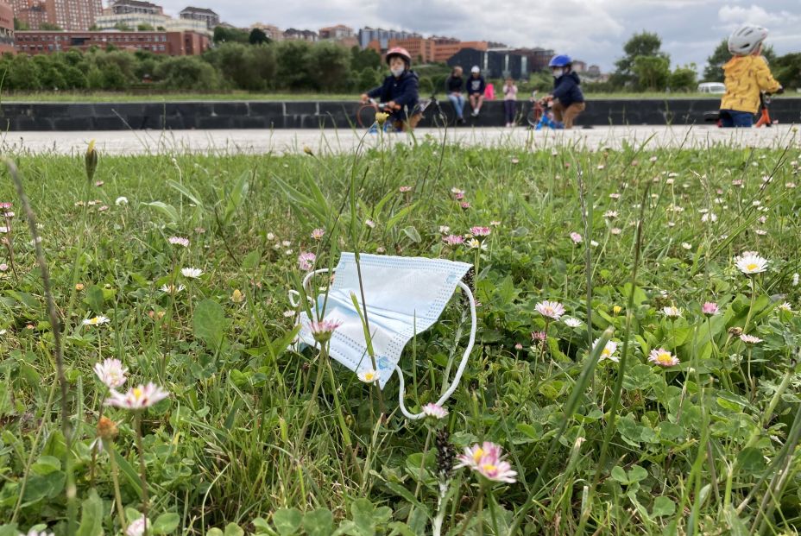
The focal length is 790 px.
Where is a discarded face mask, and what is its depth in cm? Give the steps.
Pixel: (386, 312)
Edge pixels: (298, 336), (469, 289)
Apparent size = √((469 − 298)² + (336 − 289)²) = 177 px
Physical size ≈ 14.2 cm
Distance from the camera = focal length × physical size ÷ apparent size = 790 × 14.2 ÷ 177 = 63.4 cm
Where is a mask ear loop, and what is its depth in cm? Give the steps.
Pixel: (459, 369)
Edge pixels: (411, 419), (475, 299)
Apparent size = √((475 − 411)² + (419 − 299)²) = 136 px
Physical size ≈ 10.2 cm
Distance from the camera = focal length × physical size ÷ apparent size = 790 × 10.2 ÷ 136 = 59.2 cm
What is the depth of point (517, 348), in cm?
64.0
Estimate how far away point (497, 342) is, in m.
0.653
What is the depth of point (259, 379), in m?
0.611
